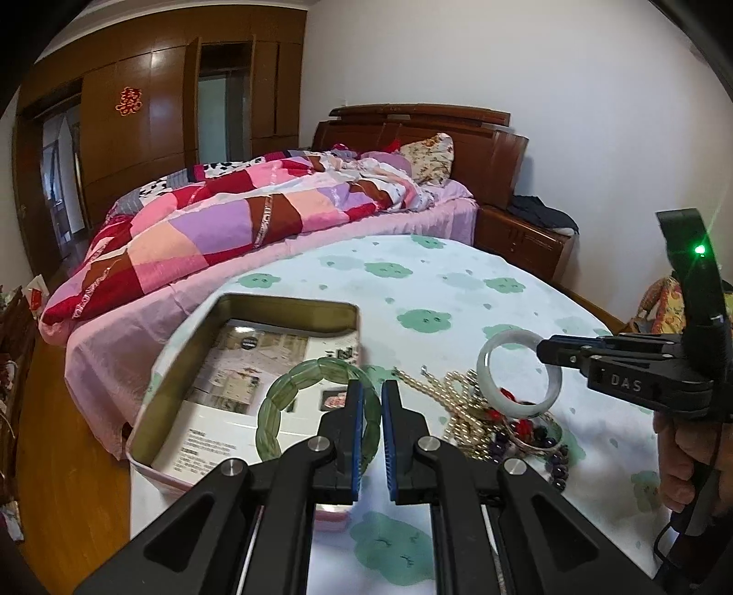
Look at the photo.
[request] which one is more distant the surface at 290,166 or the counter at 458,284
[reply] The surface at 290,166
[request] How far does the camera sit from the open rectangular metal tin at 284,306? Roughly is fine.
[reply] Around 282 millimeters
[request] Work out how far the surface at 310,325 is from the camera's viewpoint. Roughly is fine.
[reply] Around 297 millimeters
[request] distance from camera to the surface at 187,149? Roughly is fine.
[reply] Around 2130 millimeters
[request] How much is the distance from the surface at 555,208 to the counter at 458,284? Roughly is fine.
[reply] Around 1547 millimeters
